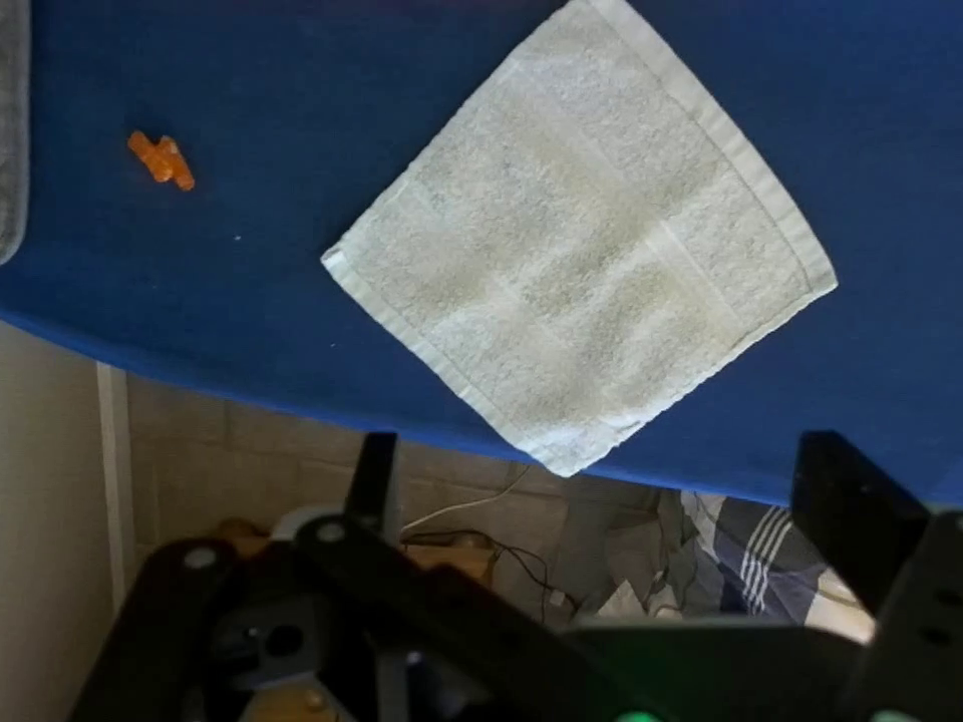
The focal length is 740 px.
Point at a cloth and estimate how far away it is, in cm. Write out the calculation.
Pixel: (582, 240)
Edge pixels: (437, 373), (730, 119)
Size in the image = sqrt((730 - 437)^2 + (373 - 119)^2) = 388 px
Physical size: about 23.2 cm
Distance = focal length * physical size / size in the image = 740 * 23.2 / 388 = 44.2 cm
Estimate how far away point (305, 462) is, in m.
1.60
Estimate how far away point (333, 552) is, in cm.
11.1
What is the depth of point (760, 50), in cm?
40.6
